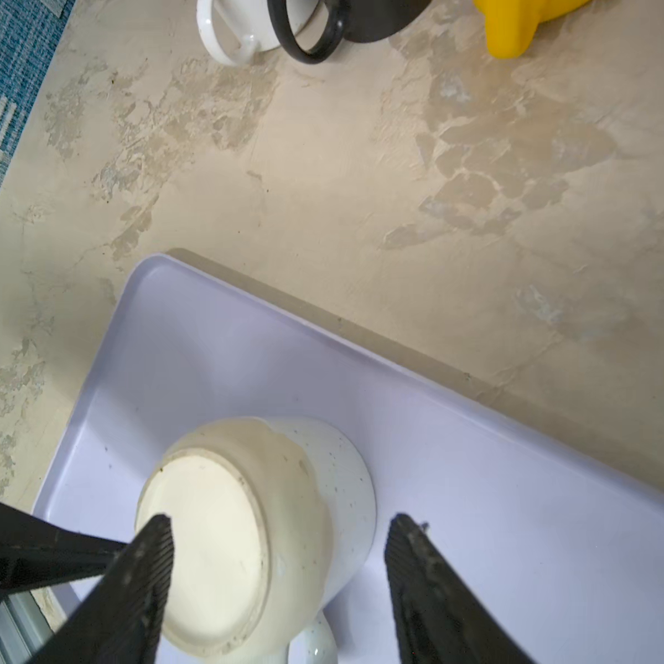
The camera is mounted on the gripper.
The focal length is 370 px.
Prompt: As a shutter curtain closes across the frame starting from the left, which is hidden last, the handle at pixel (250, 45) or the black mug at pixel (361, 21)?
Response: the black mug

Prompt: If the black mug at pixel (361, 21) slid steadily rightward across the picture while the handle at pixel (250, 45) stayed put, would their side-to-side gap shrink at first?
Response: no

